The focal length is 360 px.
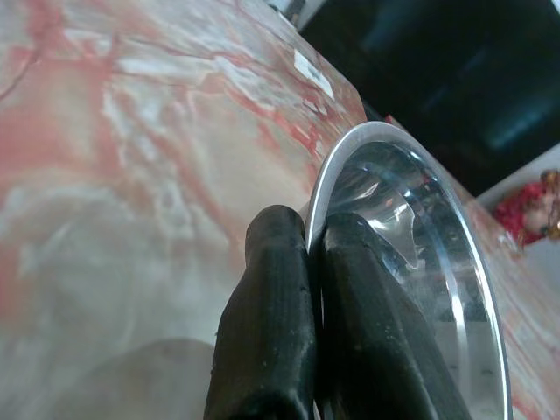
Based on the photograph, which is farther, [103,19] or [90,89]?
[103,19]

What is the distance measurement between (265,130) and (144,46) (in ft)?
0.449

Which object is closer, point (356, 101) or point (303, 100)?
point (303, 100)

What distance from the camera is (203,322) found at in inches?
7.11

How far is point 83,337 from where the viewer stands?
0.465 ft

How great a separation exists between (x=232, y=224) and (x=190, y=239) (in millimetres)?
41

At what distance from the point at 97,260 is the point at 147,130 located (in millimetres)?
114

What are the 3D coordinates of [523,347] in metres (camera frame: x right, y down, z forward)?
(0.348, 0.201, 0.496)

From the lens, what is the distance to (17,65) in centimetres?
20.6

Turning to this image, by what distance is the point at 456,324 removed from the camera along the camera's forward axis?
0.186 m

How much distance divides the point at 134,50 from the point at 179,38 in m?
0.087

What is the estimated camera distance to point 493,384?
0.168m

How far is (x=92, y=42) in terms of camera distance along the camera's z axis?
0.877ft

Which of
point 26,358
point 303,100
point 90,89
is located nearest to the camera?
point 26,358

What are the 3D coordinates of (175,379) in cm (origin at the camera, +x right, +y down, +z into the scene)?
(-4.7, 7.6, 15.5)

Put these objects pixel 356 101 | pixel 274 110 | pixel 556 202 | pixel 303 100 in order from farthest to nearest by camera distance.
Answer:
pixel 556 202
pixel 356 101
pixel 303 100
pixel 274 110

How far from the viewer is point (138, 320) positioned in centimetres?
16.0

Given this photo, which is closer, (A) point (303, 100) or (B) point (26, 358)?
(B) point (26, 358)

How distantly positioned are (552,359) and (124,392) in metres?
0.686

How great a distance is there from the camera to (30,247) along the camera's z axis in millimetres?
149

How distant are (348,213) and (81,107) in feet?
0.656

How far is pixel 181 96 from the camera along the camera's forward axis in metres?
0.304

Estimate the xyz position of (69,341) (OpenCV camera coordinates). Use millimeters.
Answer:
(-84, 53, 138)
